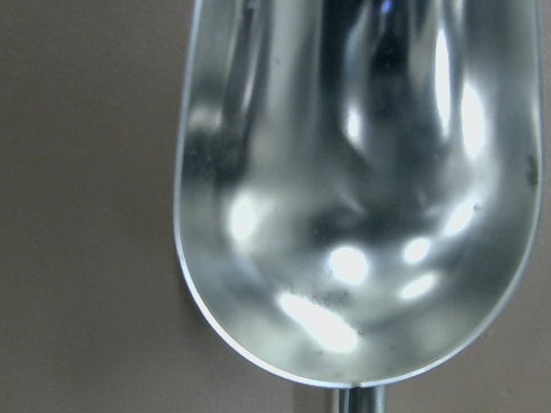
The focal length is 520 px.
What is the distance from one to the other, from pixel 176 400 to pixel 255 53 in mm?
125

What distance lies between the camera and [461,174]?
16.7 centimetres

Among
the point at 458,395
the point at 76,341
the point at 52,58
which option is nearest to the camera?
the point at 52,58

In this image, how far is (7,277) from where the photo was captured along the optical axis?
17.3 cm

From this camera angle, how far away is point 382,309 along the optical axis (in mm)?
166

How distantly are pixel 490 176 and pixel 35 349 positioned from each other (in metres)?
0.164

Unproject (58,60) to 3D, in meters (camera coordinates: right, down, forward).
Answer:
(-0.064, -0.043, 0.157)

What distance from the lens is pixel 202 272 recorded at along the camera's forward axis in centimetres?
16.9

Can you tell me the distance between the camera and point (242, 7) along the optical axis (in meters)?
0.155

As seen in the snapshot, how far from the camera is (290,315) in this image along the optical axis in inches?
6.54

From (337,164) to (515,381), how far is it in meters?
0.122

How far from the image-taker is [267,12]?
0.154m

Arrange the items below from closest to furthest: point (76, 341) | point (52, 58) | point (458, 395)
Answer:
point (52, 58) → point (76, 341) → point (458, 395)

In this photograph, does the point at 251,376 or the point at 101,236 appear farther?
the point at 251,376

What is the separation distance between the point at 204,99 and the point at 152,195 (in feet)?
0.116

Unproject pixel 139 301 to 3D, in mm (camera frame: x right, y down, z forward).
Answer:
(-46, 32, 180)

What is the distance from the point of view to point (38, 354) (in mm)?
182

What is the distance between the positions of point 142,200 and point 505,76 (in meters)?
0.125

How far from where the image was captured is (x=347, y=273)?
0.166m

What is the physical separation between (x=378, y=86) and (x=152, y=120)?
71mm

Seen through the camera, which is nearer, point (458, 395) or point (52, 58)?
point (52, 58)

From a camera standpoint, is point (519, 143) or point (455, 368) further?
point (455, 368)

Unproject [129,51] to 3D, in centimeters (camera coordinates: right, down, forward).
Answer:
(-4.3, -4.6, 15.8)
